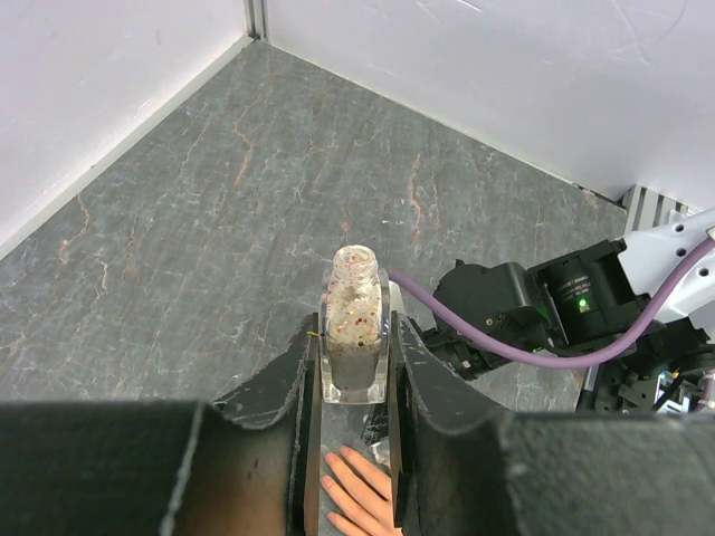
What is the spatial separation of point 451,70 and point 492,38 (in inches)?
3.31

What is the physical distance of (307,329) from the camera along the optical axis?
0.13 m

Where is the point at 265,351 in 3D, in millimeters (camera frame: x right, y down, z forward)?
(-117, 97, 519)

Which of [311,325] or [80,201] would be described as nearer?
[311,325]

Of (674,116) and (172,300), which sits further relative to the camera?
(674,116)

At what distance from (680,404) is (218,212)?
2.144 ft

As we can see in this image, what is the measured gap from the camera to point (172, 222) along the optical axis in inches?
23.11

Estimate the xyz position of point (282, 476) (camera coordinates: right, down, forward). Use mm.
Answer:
(-14, 36, 75)

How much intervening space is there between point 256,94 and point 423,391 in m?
0.73

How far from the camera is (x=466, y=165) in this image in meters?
0.70

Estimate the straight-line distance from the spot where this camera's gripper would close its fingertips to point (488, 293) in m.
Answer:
0.18

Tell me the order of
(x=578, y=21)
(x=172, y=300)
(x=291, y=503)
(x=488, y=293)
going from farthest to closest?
(x=578, y=21) > (x=172, y=300) > (x=488, y=293) > (x=291, y=503)

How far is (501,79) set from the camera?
0.69 metres

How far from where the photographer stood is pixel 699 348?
435 millimetres

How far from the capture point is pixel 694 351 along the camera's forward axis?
17.33 inches

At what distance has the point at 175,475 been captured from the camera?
38 millimetres

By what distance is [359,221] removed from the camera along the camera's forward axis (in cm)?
62.4

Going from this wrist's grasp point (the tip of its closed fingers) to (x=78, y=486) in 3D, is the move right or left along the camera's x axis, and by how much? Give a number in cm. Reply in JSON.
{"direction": "left", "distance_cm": 1.8}

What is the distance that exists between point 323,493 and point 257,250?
1.001 feet

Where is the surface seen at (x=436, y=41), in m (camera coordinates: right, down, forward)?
(0.115, -0.361, 0.689)

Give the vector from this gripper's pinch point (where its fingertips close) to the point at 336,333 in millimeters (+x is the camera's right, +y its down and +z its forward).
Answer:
(-6, -1, -28)

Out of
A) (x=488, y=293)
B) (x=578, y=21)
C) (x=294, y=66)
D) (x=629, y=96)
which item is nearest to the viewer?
(x=488, y=293)

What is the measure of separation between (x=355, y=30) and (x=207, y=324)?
1.790ft

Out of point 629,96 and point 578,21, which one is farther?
point 629,96

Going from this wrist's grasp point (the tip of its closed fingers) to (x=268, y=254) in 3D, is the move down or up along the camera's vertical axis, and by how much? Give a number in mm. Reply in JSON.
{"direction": "up", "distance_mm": 39}

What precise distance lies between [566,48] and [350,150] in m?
0.34

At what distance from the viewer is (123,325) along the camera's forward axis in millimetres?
513
